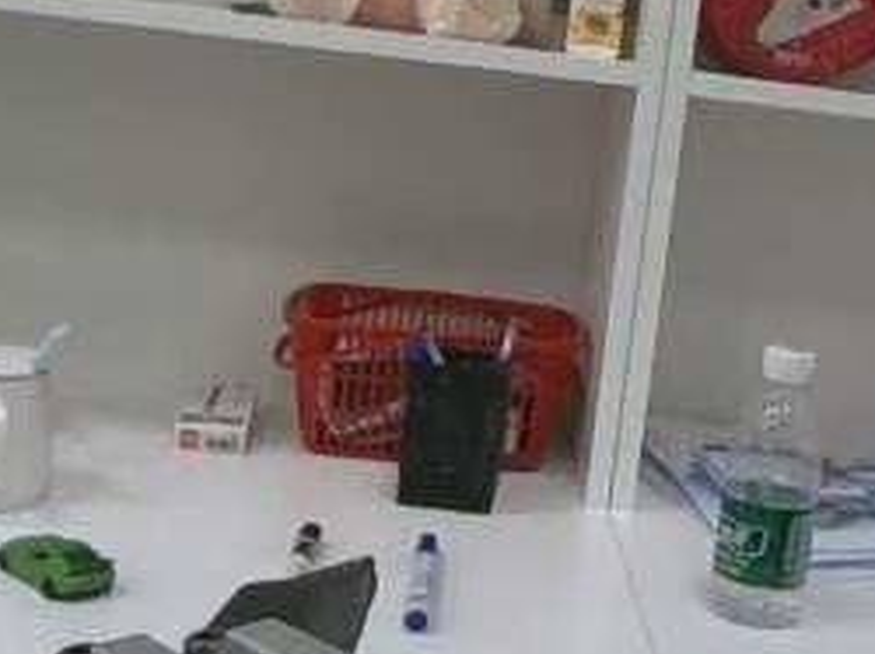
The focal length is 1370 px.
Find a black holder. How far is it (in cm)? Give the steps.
Location: (460, 424)
Endpoints: (404, 421), (509, 431)
Size in the image = sqrt((509 - 404)^2 + (431 - 421)^2) = 105 px
Actual size ≈ 7.7 cm
Depth = focal length * actual size / size in the image = 1370 * 7.7 / 105 = 100.5 cm
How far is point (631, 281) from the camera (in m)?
1.046
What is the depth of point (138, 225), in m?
1.228
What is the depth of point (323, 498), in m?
1.015
